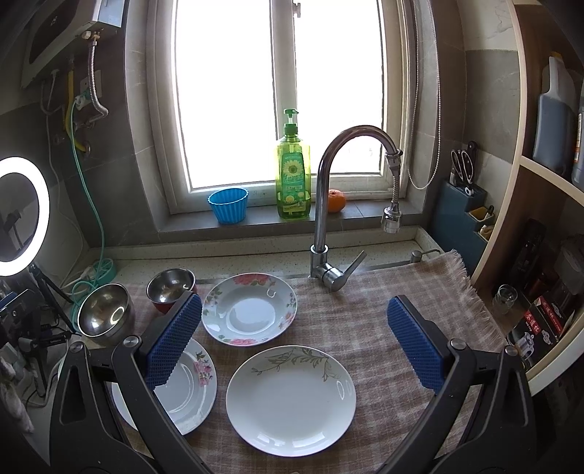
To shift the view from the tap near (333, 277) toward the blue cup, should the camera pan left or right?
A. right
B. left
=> B.
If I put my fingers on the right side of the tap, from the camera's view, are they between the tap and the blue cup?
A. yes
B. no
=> B.
